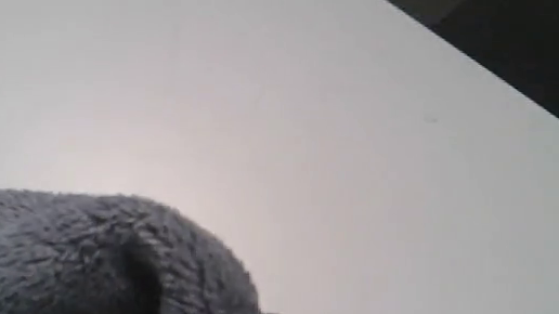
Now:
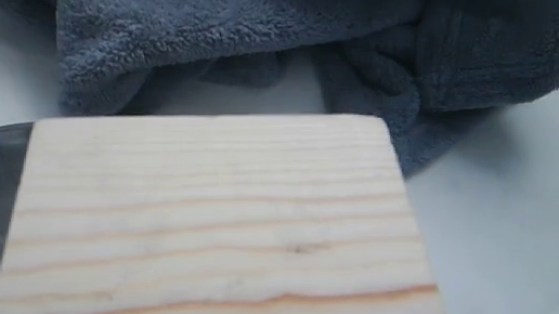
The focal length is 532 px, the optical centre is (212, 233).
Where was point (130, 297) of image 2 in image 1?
out of view
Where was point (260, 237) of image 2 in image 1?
out of view
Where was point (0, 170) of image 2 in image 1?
out of view
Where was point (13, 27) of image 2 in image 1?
out of view
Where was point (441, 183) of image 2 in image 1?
out of view
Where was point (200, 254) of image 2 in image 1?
out of view
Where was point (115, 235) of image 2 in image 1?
out of view
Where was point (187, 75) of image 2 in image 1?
out of view
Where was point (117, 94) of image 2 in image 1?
out of view
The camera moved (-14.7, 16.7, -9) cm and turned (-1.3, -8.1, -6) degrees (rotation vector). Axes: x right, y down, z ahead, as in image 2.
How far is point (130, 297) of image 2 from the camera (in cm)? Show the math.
Match in image 1: out of view, so can't triangulate
Estimated depth ≈ 8.0 cm
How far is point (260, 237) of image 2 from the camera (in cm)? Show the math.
Match in image 1: out of view, so can't triangulate
Estimated depth ≈ 8.6 cm
